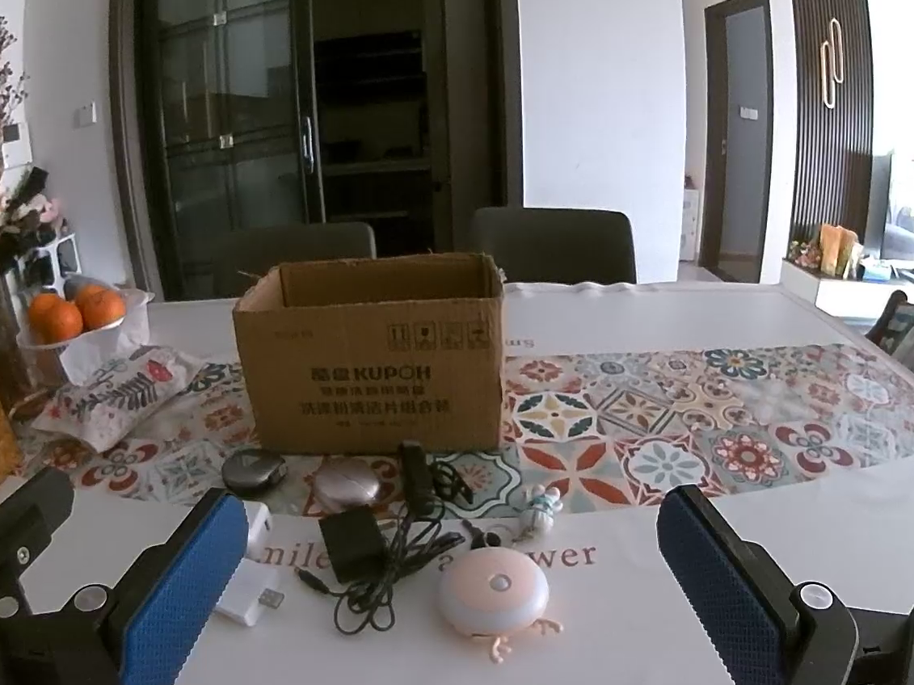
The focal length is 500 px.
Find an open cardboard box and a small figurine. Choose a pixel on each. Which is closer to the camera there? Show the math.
Open cardboard box: pixel (371, 358), depth ≈ 40.5 cm
Small figurine: pixel (545, 507), depth ≈ 34.8 cm
Compare the depths: 34.8 < 40.5
Closer: small figurine
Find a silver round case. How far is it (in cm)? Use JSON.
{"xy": [348, 483], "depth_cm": 37.8}
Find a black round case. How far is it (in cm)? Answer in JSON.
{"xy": [255, 472], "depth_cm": 39.4}
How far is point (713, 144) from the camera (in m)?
3.232
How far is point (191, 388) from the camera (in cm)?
58.1
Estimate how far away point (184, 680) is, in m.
0.230
